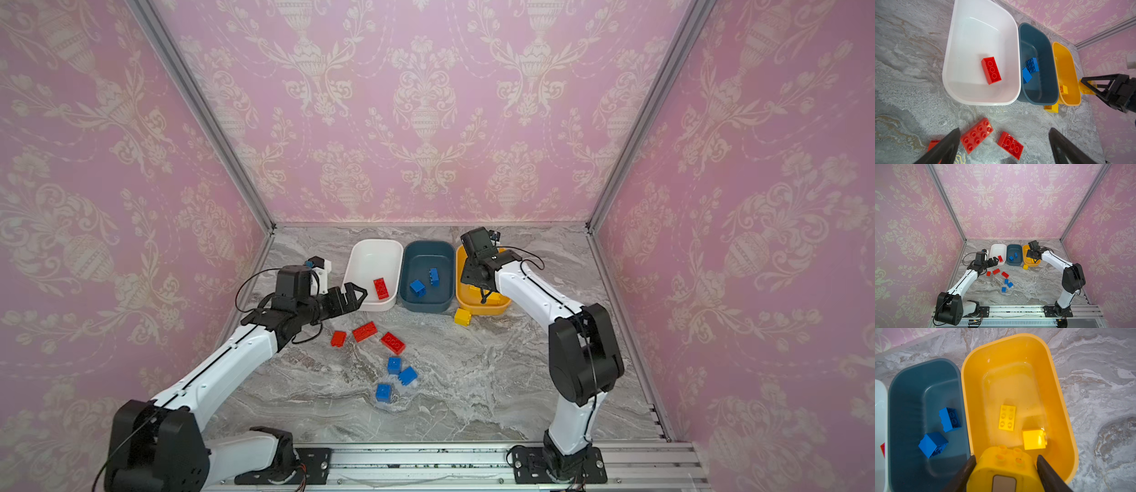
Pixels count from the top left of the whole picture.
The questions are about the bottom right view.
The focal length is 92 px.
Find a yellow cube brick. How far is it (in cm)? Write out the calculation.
Location: (1034, 439)
Opposite edges: (1023, 440), (1044, 438)
Apparent size = √((1044 − 1023)² + (440 − 438)²) = 21 px
Actual size ≈ 3.9 cm
Distance = focal length × actual size / apparent size = 92 × 3.9 / 21 = 17.1 cm
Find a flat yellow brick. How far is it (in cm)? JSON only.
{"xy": [1007, 417], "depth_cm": 19.4}
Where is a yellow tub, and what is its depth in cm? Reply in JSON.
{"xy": [1058, 384], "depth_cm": 14.5}
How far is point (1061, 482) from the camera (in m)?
0.06
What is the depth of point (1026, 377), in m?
0.22
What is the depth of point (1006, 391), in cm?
22.0
